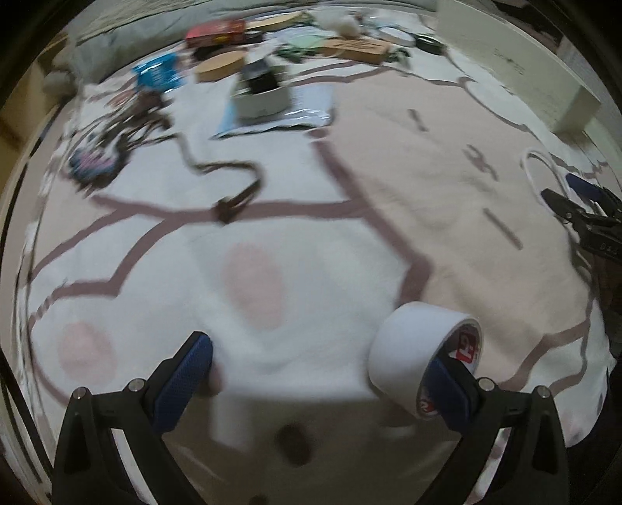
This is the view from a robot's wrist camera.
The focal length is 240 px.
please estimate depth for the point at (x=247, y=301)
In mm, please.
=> ~111 millimeters
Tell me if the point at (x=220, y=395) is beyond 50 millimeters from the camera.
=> yes
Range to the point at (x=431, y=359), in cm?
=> ~7.1 centimeters
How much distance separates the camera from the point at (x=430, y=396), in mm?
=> ~79 millimeters
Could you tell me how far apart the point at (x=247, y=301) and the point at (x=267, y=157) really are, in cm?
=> ~9.3 centimeters
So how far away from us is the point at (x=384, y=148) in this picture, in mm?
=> ~138 millimeters
